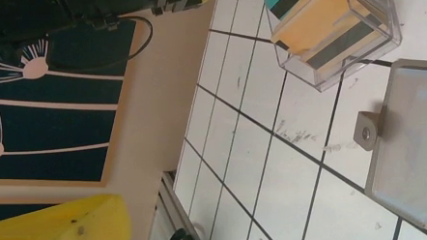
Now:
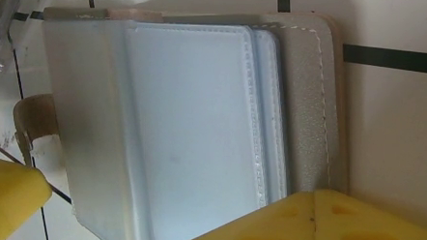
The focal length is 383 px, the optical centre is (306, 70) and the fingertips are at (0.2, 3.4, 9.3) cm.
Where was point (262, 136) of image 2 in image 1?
out of view
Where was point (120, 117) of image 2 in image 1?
out of view
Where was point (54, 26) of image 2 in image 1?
[409, 72]
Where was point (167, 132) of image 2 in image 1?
out of view
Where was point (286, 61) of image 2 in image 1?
out of view
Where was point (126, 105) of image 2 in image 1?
out of view
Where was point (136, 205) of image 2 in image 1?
out of view
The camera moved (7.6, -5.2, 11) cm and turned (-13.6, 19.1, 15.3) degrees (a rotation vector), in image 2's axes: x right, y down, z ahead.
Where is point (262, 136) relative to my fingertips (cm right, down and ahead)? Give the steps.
Same point in image 1: out of view, so can't triangulate
Depth ≈ 9.6 cm
Right of the camera = (x - centre x) · depth / focal length = (262 - 306) · 9.6 / 383 = -1.1 cm
Down from the camera = (y - centre y) · depth / focal length = (136 - 70) · 9.6 / 383 = 1.7 cm
Offset = (right, down, depth) - fingertips = (-1.1, 1.7, 9.6) - (0.2, 3.4, 9.3) = (-1.3, -1.7, 0.3) cm
Between the fingers? maybe
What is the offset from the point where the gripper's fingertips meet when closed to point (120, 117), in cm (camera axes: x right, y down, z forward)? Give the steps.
Same point in image 1: out of view, so can't triangulate
Depth ≈ 13.7 cm
Right of the camera = (x - centre x) · depth / focal length = (120 - 306) · 13.7 / 383 = -6.7 cm
Down from the camera = (y - centre y) · depth / focal length = (117 - 70) · 13.7 / 383 = 1.7 cm
Offset = (right, down, depth) - fingertips = (-6.7, 1.7, 13.7) - (0.2, 3.4, 9.3) = (-6.9, -1.7, 4.4) cm
Between the fingers? no
